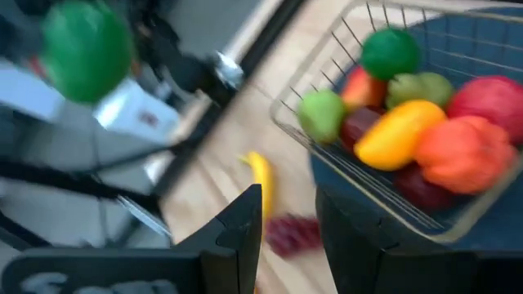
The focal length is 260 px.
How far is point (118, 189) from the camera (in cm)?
65.9
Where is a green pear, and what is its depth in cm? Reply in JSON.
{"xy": [322, 109], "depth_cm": 38.0}
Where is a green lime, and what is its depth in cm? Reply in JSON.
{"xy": [391, 54], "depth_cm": 33.2}
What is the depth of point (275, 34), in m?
0.67
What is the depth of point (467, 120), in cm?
25.1
